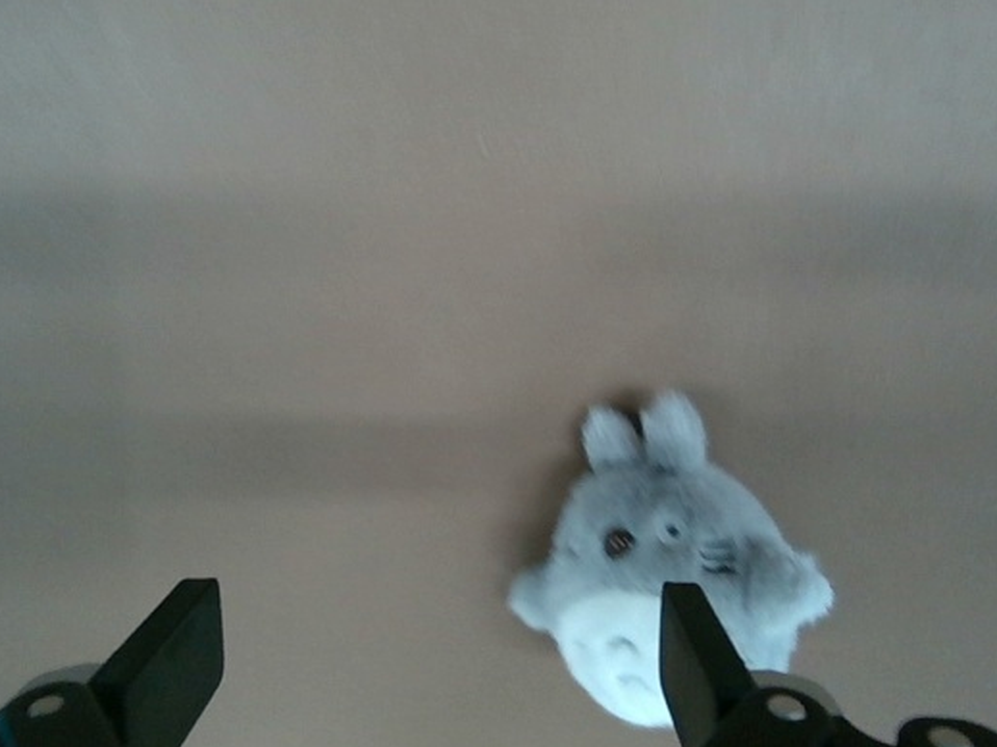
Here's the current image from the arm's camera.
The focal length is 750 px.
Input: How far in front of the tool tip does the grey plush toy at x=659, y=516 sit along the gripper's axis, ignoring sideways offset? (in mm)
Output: 77 millimetres
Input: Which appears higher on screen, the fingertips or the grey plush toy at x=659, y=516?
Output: the grey plush toy at x=659, y=516
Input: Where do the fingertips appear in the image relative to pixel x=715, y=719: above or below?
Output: above
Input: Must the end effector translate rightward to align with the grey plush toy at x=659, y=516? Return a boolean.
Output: true
